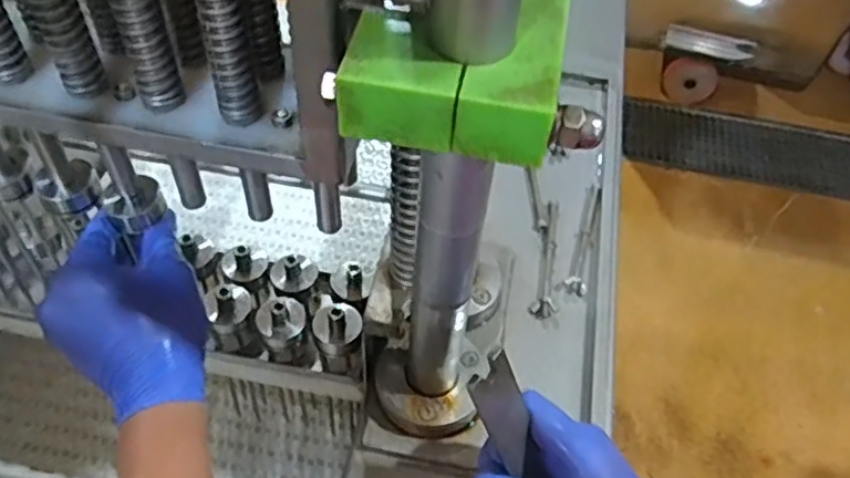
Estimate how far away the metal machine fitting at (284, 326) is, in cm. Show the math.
Edges: (283, 296), (283, 364)
Physical size: about 5.2 cm
Size in the image = 364 - 296 = 68 px
Focal length: about 720 px
Depth = focal length * physical size / size in the image = 720 * 5.2 / 68 = 55.1 cm
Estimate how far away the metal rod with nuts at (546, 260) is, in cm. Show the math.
Edges: (547, 203), (545, 319)
Physical size: about 9.9 cm
Size in the image = sqrt((547 - 545)^2 + (319 - 203)^2) = 116 px
Depth = focal length * physical size / size in the image = 720 * 9.9 / 116 = 61.4 cm
